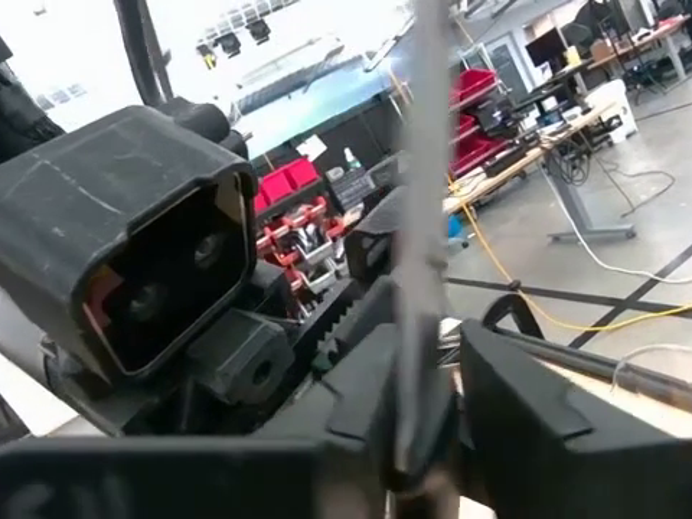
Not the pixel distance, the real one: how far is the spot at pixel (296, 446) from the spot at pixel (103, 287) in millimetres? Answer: Approximately 92 mm.
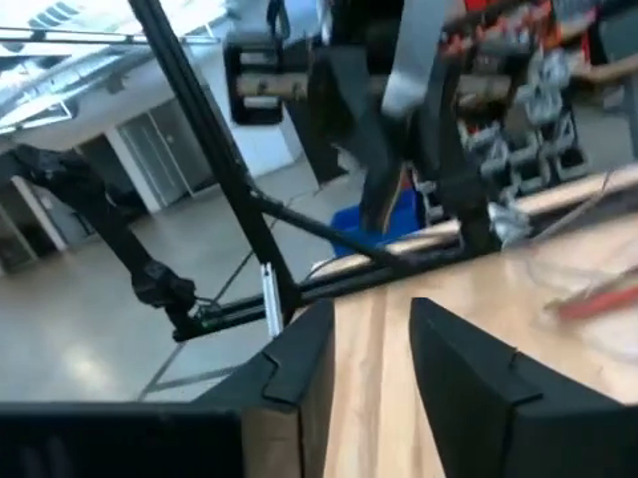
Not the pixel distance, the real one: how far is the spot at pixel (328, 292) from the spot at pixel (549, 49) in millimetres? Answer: Approximately 1845 mm.
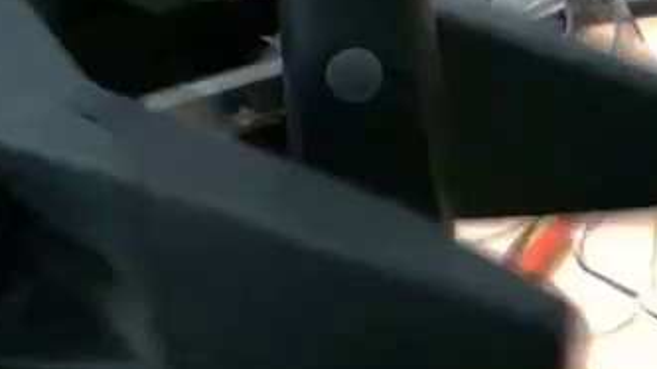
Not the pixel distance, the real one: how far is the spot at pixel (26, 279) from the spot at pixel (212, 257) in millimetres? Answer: Approximately 36 mm.
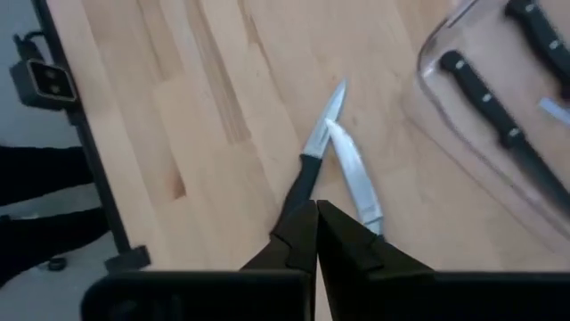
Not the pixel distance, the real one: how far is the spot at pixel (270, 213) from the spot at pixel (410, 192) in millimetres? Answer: Approximately 148 mm.
